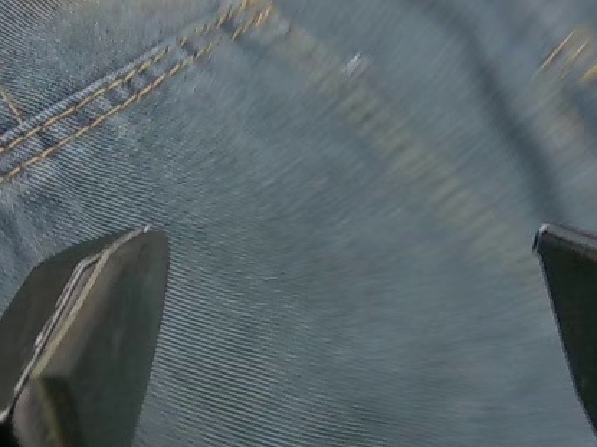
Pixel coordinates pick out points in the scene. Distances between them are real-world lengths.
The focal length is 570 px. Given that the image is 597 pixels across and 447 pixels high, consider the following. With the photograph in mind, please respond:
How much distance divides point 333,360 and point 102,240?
0.087m

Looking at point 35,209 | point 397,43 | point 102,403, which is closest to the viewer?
point 102,403

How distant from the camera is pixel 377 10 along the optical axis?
19.0 cm

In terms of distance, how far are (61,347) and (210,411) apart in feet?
0.277

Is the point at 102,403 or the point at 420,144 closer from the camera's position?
the point at 102,403

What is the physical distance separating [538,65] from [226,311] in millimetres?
138

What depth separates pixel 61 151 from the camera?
14.3cm

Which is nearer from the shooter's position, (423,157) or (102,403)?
(102,403)

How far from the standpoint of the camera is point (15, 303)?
2.78 inches

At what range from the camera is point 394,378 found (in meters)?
0.155

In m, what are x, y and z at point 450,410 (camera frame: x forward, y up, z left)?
(0.154, -0.052, -0.042)

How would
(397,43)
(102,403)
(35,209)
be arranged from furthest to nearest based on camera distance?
(397,43)
(35,209)
(102,403)

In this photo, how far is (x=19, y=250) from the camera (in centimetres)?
12.9

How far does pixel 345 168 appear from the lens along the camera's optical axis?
174 millimetres

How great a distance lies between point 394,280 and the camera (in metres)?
0.166

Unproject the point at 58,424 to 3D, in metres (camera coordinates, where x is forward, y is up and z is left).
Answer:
(0.063, -0.023, 0.027)

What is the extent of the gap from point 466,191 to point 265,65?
75mm

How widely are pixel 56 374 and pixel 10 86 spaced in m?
0.105

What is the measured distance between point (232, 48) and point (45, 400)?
0.133 m

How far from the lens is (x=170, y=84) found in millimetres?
161

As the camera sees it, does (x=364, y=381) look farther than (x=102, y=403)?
Yes

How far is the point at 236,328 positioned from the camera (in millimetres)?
150

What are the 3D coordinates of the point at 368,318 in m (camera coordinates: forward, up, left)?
(0.160, -0.027, -0.020)
